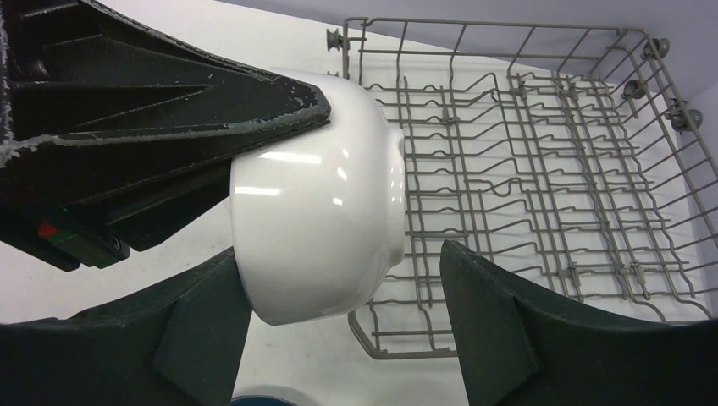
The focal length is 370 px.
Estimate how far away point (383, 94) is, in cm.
55.9
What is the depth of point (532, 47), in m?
0.580
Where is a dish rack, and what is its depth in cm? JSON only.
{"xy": [561, 171], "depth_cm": 51.8}
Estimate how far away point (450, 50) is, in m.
0.609
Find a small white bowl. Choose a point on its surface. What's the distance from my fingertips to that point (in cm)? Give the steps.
Where the fingertips would meet: pixel (348, 247), depth ≈ 14.9 cm
Small white bowl: pixel (317, 185), depth ≈ 11.4 cm
Forward = object depth - fingertip depth = 11.4 - 14.9 = -3.5 cm
Right of the fingertips ≈ -0.9 cm
Down from the fingertips ≈ -2.3 cm
Straight-line distance = sqrt(forward^2 + right^2 + down^2) = sqrt((-3.5)^2 + (-0.9)^2 + (-2.3)^2) = 4.3 cm
